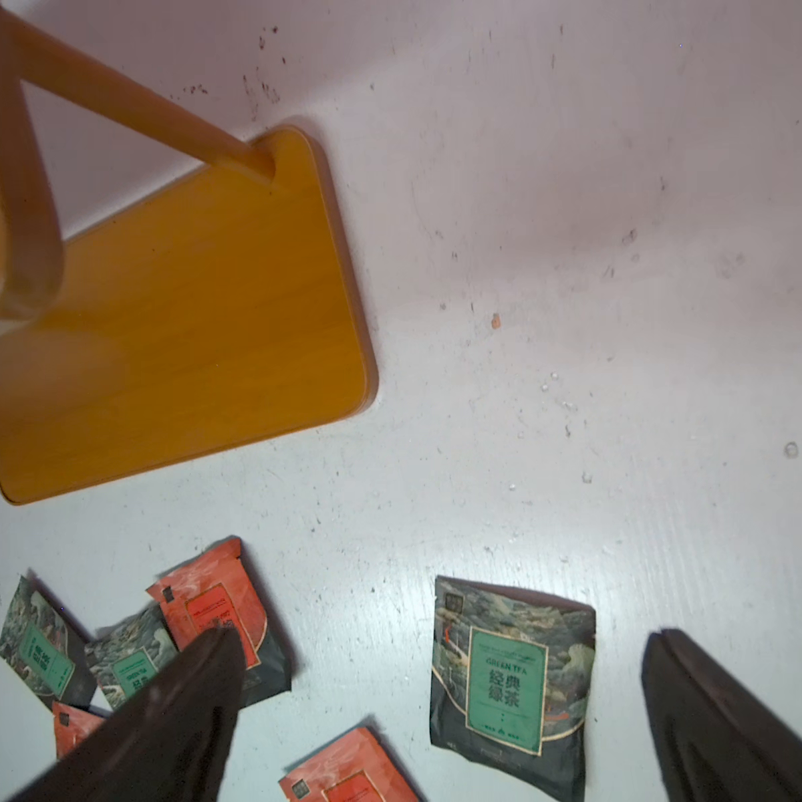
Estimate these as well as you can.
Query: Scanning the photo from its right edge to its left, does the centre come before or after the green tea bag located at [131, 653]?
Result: before
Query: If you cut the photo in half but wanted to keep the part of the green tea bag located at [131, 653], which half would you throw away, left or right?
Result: right
